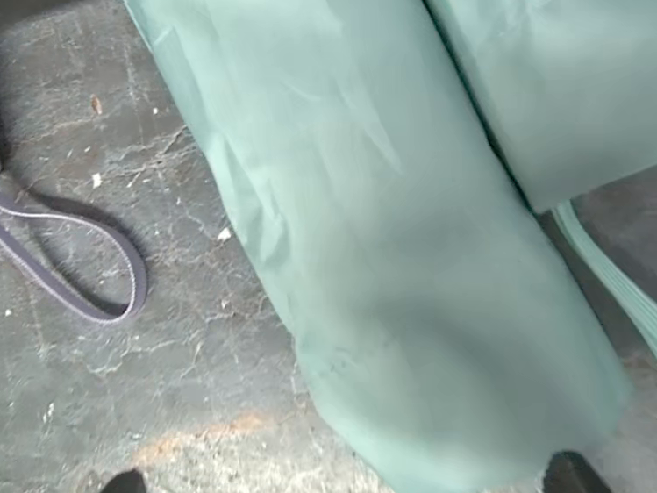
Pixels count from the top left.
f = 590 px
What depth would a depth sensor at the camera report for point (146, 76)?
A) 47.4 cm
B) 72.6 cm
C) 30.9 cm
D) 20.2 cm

D

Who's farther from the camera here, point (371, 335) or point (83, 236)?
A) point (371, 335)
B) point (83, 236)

B

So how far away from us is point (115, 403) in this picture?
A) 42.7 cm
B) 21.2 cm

B

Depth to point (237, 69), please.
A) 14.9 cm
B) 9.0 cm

A

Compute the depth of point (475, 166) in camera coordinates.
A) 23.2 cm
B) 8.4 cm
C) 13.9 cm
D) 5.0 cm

C

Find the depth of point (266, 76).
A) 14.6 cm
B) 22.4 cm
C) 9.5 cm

A

